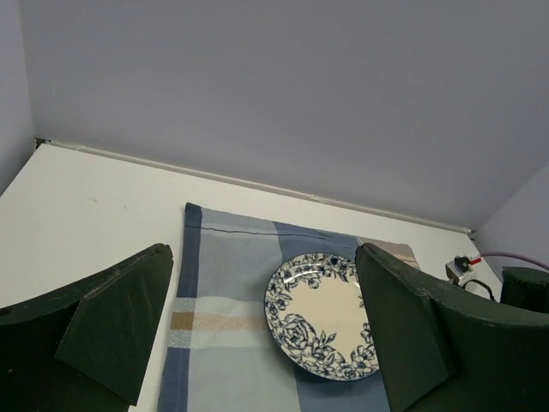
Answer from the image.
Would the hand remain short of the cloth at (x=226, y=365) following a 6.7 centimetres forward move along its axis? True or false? False.
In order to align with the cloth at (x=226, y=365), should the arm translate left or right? Left, judging by the image.
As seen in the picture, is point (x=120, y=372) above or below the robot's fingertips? Point (x=120, y=372) appears below the robot's fingertips in the picture.
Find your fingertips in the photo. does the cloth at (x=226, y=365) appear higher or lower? In the photo, the cloth at (x=226, y=365) appears lower than the fingertips.
